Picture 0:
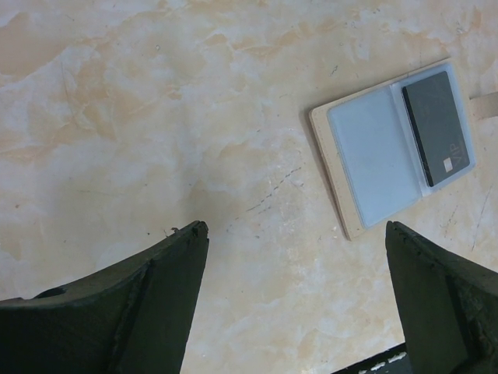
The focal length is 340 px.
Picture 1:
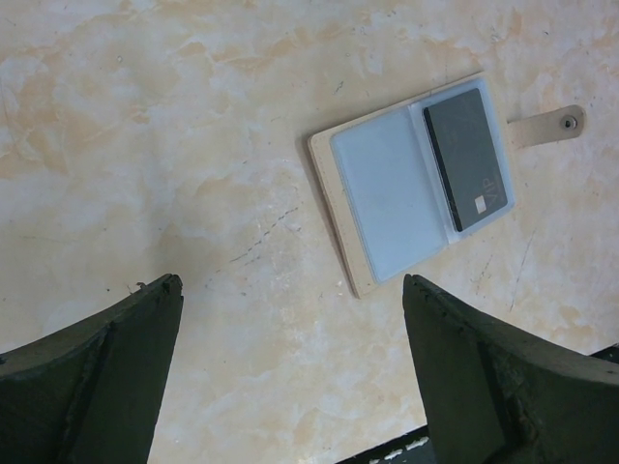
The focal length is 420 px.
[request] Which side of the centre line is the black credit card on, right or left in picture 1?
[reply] right
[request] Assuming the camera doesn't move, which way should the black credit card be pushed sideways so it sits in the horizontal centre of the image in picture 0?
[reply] left
